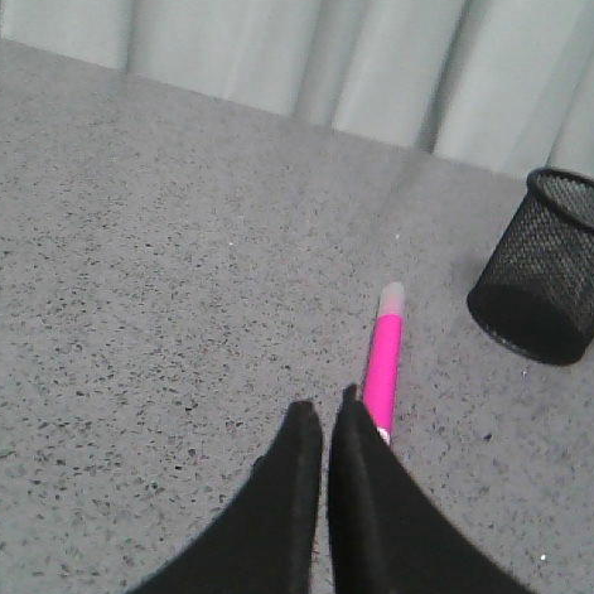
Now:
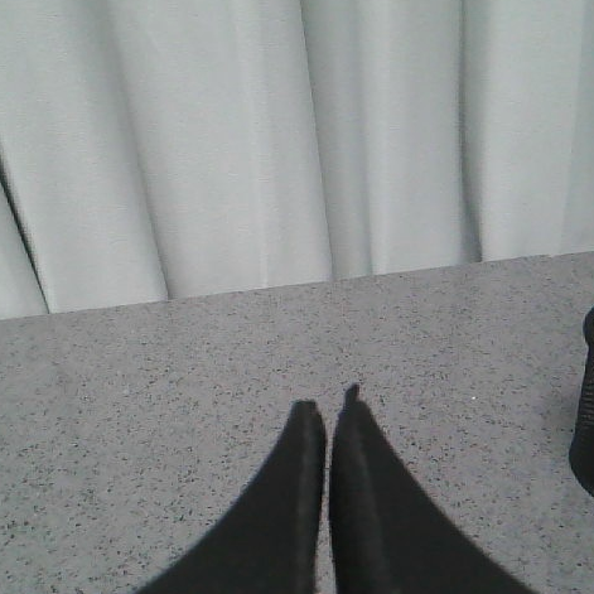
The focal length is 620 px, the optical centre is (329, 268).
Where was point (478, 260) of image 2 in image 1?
[429, 150]
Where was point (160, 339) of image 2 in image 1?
[111, 97]
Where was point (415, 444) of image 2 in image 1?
[337, 248]
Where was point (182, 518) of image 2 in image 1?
[105, 224]
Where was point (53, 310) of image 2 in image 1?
[4, 35]
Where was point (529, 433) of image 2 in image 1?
[438, 272]
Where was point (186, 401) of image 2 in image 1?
[127, 149]
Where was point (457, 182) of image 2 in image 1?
[438, 66]
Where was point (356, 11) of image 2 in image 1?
out of view
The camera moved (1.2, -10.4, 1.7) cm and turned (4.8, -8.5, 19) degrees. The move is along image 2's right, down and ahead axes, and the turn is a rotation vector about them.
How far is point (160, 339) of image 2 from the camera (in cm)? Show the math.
Match in image 1: (111, 97)
Lens distortion: small
With the camera's turn undone = (111, 97) rotated by (-4.8, 8.5, -19) degrees = (178, 218)
Shift in y = 218 - 339 = -121 px
Pixels from centre = 218 - 268 = -50 px
Depth = (focal length * move down - pixels from centre * move ahead) / shift = (620 * (-10.4) - (-50) * 1.7) / (-121) = (-6448 - (-85)) / (-121) = -6363 / (-121) = 52.6 cm
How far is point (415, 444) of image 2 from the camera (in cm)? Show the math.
Match in image 1: (337, 248)
Lens distortion: small
With the camera's turn undone = (337, 248) rotated by (-4.8, 8.5, -19) degrees = (430, 282)
Shift in y = 282 - 444 = -162 px
Pixels from centre = 282 - 268 = 14 px
Depth = (focal length * move down - pixels from centre * move ahead) / shift = (620 * (-10.4) - 14 * 1.7) / (-162) = (-6448 - 23.8) / (-162) = -6471.8 / (-162) = 39.9 cm
